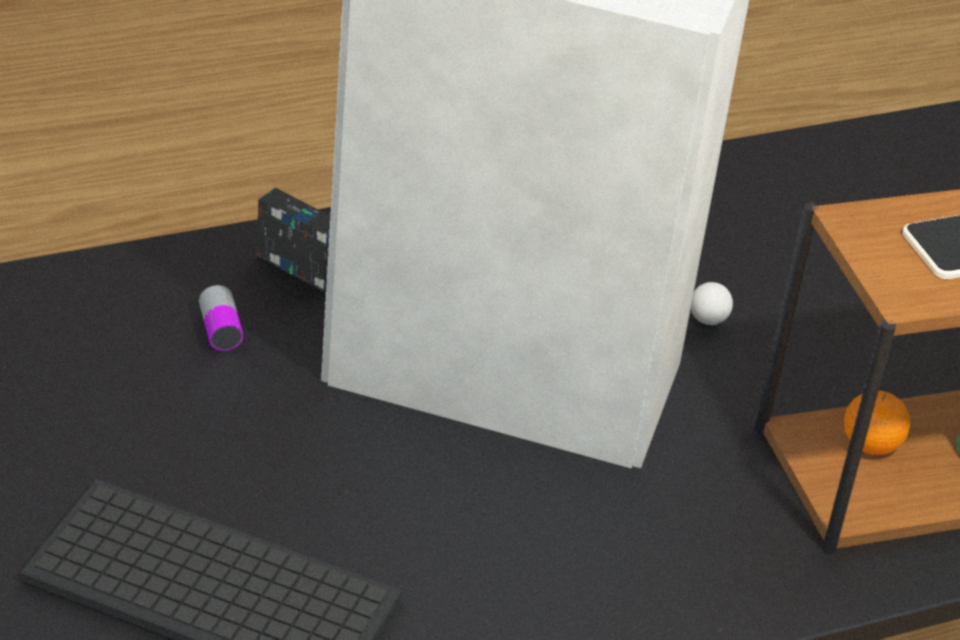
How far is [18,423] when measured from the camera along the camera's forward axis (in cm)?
209.1

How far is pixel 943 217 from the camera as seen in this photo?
2.009 metres

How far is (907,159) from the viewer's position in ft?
8.359

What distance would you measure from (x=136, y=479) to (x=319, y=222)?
13.62 inches

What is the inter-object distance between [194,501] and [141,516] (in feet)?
0.193

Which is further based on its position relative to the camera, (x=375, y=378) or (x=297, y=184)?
(x=297, y=184)

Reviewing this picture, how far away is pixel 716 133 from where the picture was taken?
1.997 meters

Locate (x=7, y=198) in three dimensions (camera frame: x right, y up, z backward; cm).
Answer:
(-80.7, 20.8, -385.5)

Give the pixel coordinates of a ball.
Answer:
[711,303]

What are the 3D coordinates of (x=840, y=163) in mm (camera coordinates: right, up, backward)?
(404, 176, -2530)

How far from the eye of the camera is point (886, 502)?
82.36 inches

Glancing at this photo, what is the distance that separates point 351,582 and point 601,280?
344 millimetres

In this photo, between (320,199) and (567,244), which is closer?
(567,244)

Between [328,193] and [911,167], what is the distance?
1.597 m

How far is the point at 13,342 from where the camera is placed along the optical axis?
2.177 metres

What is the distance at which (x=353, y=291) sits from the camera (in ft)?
6.850

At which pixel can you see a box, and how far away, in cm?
(294, 237), 226.1 cm

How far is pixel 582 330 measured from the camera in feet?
6.674

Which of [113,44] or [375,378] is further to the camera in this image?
[113,44]
